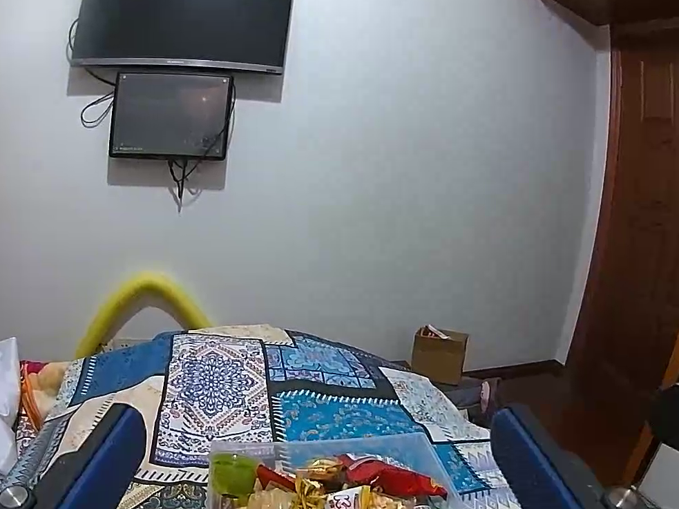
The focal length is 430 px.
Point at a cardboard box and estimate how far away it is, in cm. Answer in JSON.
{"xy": [440, 359], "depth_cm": 153.1}
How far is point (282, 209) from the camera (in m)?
1.509
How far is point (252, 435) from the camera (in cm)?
56.6
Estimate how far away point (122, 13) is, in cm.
107.2
